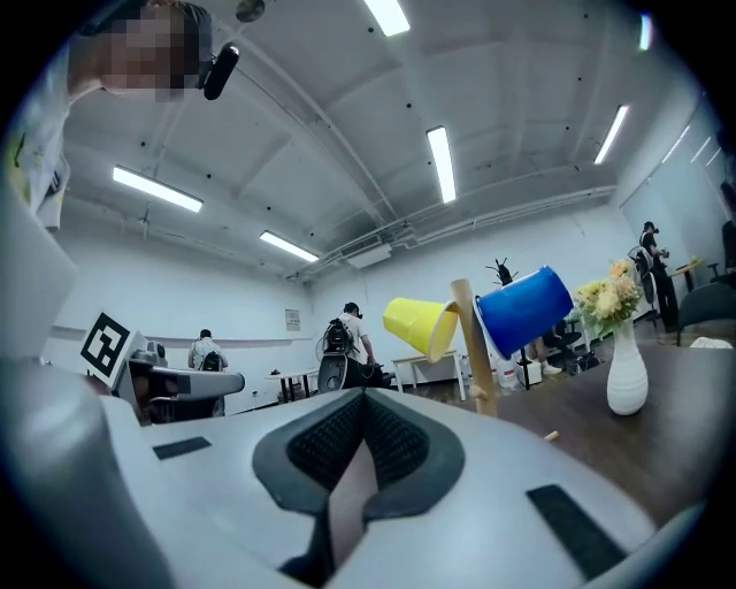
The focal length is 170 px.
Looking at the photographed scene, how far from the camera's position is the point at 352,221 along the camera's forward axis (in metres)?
3.231

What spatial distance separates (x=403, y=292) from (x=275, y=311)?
286.7 centimetres

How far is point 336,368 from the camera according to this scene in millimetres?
1611

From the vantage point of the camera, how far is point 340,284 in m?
4.374

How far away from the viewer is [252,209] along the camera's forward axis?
7.534 feet

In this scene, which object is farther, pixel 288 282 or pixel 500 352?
pixel 288 282

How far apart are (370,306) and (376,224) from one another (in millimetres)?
1768

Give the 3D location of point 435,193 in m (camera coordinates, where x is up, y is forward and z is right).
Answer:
(2.109, 2.943, 1.314)

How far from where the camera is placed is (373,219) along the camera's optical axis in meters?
3.177

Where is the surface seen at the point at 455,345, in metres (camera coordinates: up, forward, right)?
(-0.803, 2.942, 1.617)

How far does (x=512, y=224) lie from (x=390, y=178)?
2.518 metres

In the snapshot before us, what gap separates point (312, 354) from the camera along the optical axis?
4.308 metres

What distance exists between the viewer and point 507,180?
197.7 centimetres

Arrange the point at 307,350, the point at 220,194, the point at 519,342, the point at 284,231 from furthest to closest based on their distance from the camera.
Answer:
1. the point at 307,350
2. the point at 284,231
3. the point at 220,194
4. the point at 519,342

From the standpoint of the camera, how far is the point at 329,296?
4.483 m

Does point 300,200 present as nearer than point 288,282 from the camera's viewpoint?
Yes

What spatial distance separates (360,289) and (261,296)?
7.370 ft
